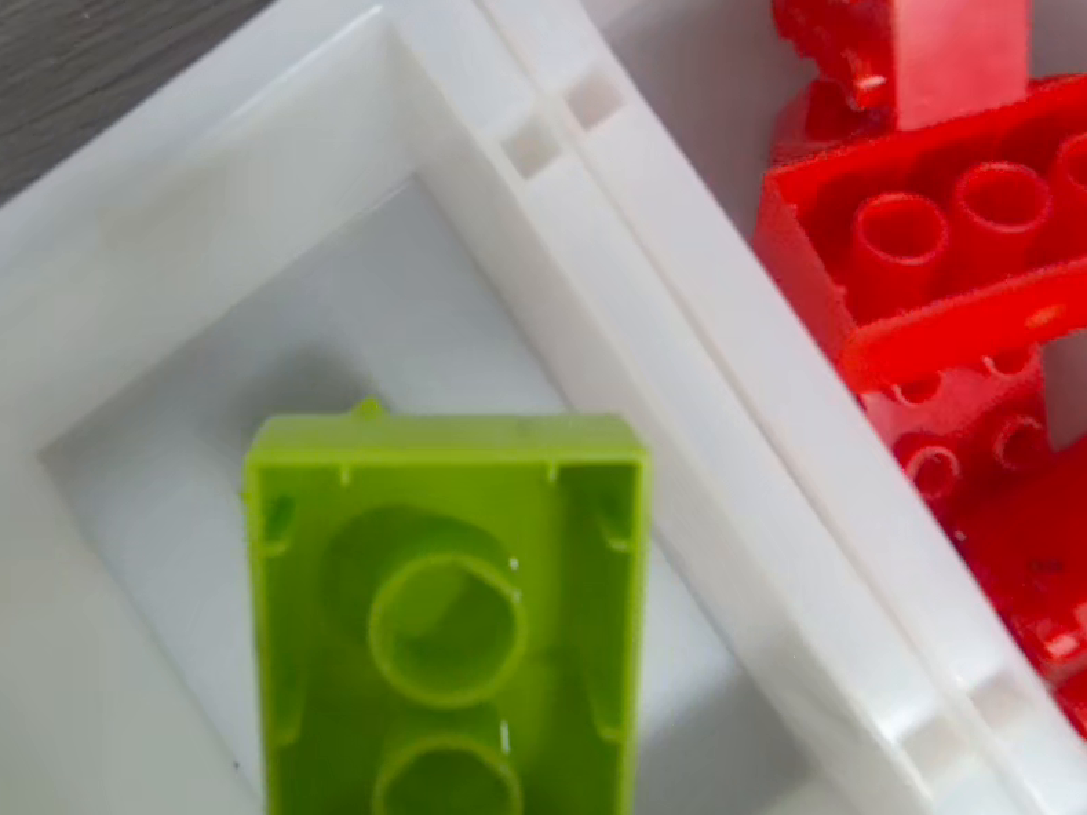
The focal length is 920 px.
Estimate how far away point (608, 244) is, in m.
0.120
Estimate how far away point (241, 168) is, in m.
0.134
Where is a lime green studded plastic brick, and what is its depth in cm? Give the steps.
Position in the image: (448, 538)
Opposite edges: (266, 765), (631, 770)
Apparent span = √((631 - 266)² + (770 - 765)²) = 365 px
Real span ≈ 3.1 cm
Distance from the camera = focal length × real span / apparent span = 920 × 3.1 / 365 = 7.8 cm
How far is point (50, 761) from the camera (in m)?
0.139
